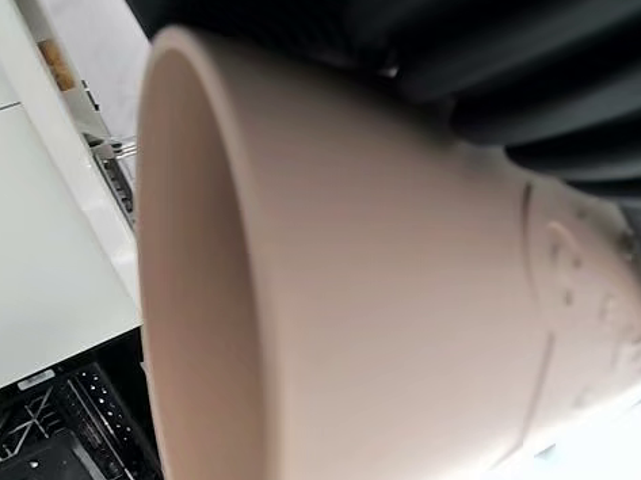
1. Checking: how far is pixel <359, 53> from my camera right now in mm? Roughly is fine. Return JSON.
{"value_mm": 70}
2. Checking: how far is pixel <483, 179> from my camera right now in mm? Roughly is fine. Return JSON.
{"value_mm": 72}
3. Checking: how far is pixel <502, 399> from my camera right now in mm? Roughly is fine. Return JSON.
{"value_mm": 74}
4. Checking: how far is pixel <426, 427> from my camera right now in mm? Roughly is fine. Return JSON.
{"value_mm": 65}
5. Checking: how far is pixel <583, 243> from my camera right now in mm? Roughly is fine. Return JSON.
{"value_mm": 82}
